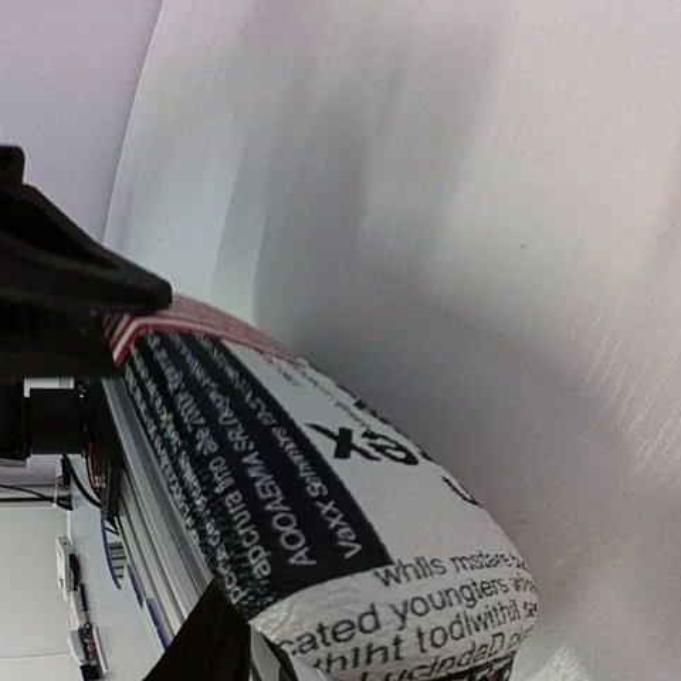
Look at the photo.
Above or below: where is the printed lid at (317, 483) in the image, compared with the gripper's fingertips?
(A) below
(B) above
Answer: (B) above
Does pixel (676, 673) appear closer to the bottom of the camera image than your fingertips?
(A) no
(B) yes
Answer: (B) yes
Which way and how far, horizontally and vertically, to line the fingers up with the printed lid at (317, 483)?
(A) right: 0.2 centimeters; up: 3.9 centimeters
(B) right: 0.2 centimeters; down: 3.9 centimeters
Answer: (A) right: 0.2 centimeters; up: 3.9 centimeters
